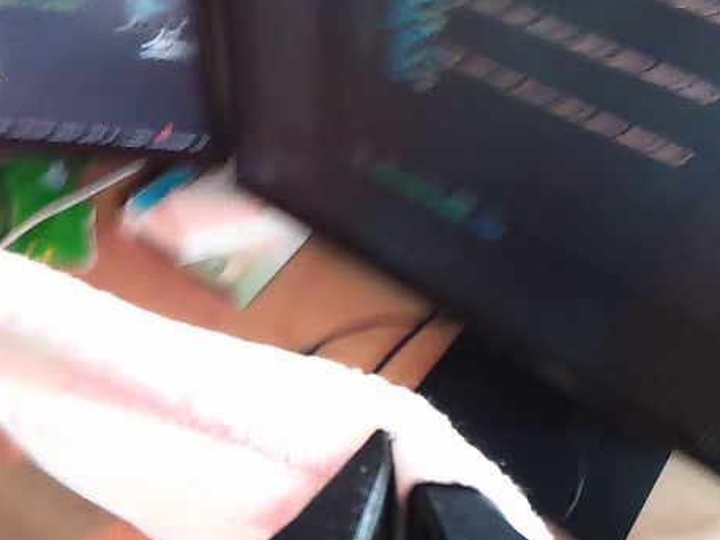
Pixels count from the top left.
Can you tell me whether point column 182, row 261 or point column 381, row 59 is closer to the camera?
A: point column 182, row 261 B: point column 381, row 59
B

I want to know how far point column 498, row 213 is from the camera.
A: 38 cm B: 61 cm C: 99 cm D: 23 cm
A

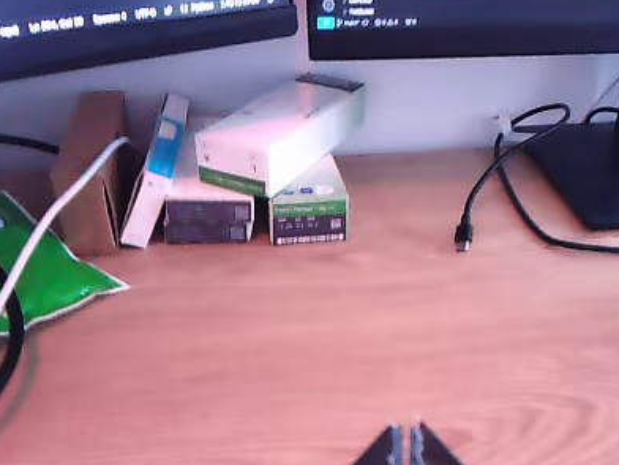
Can you tell me whether point column 381, row 79 or point column 176, row 3 is closer to the camera?
A: point column 176, row 3 B: point column 381, row 79
A

I want to know how far the worktop located at column 529, row 377 is from the camera.
A: 34 cm B: 70 cm
A

